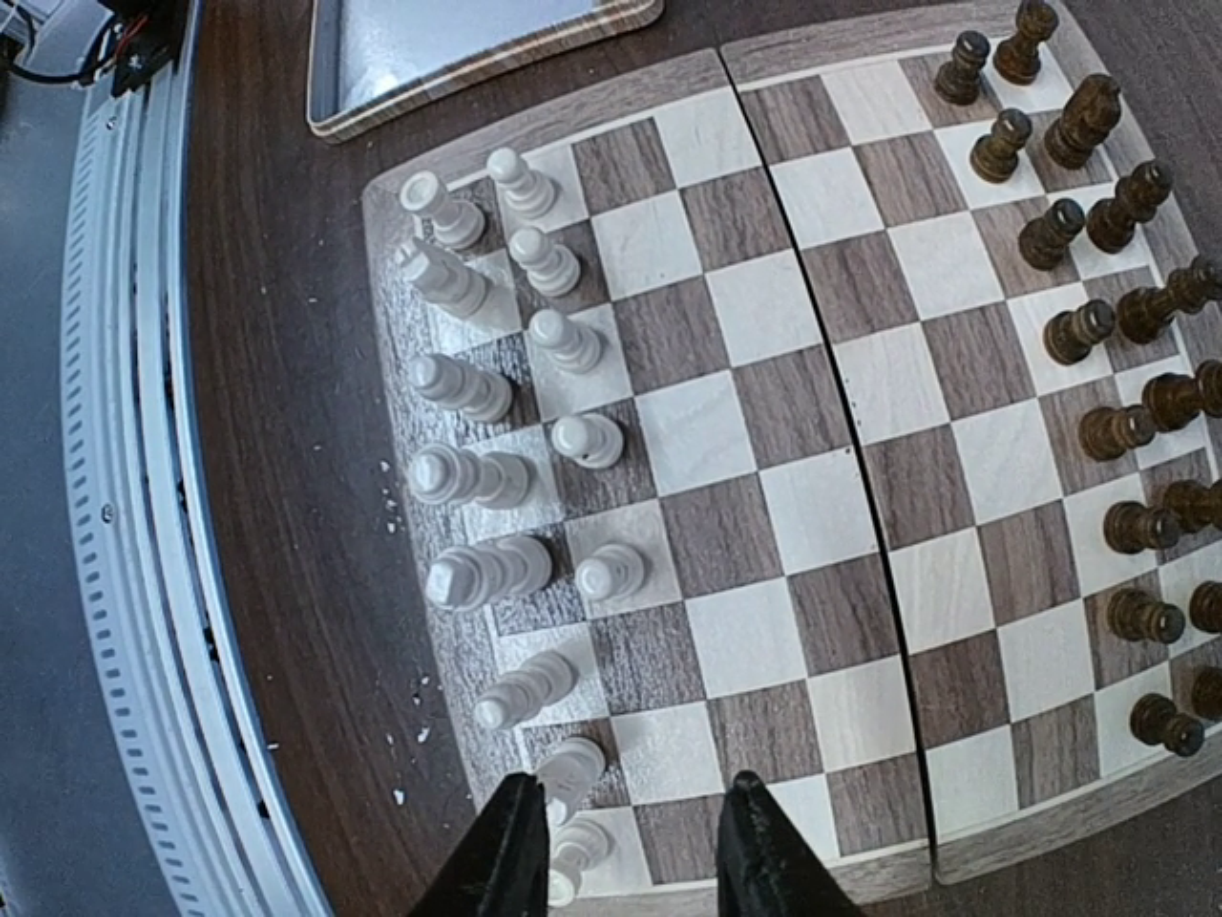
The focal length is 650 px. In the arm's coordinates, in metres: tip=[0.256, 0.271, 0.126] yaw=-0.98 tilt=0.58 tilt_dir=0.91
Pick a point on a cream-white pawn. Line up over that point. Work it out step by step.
Cream-white pawn: at (527, 191)
Spot straight below the gripper: (694, 681)
Error right in the image ~ -0.046 m
Error up in the image ~ 0.151 m
Image right, in the arm's axes = (cos(yaw), sin(yaw)) = (cos(-0.98), sin(-0.98)) = (0.557, -0.830)
Image up, in the arm's axes = (-sin(yaw), cos(yaw)) = (0.830, 0.557)
Move = error right * image right + error up * image up = -0.046 * (0.557, -0.830) + 0.151 * (0.830, 0.557) = (0.100, 0.122) m
Goal = tip + move = (0.256, 0.271) + (0.100, 0.122) = (0.356, 0.393) m
Distance to move = sqrt(0.100**2 + 0.122**2) = 0.158 m
Already lined up (within 0.02 m)? 0.158 >= 0.02, so no
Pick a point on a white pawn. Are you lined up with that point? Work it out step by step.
White pawn: at (541, 682)
Spot straight below the gripper: (694, 681)
Error right in the image ~ -0.041 m
Error up in the image ~ 0.001 m
Image right, in the arm's axes = (cos(yaw), sin(yaw)) = (cos(-0.98), sin(-0.98)) = (0.557, -0.830)
Image up, in the arm's axes = (-sin(yaw), cos(yaw)) = (0.830, 0.557)
Move = error right * image right + error up * image up = -0.041 * (0.557, -0.830) + 0.001 * (0.830, 0.557) = (-0.022, 0.035) m
Goal = tip + move = (0.256, 0.271) + (-0.022, 0.035) = (0.234, 0.306) m
Distance to move = sqrt((-0.022)**2 + 0.035**2) = 0.041 m
Lined up (within 0.02 m)? 0.041 >= 0.02, so no
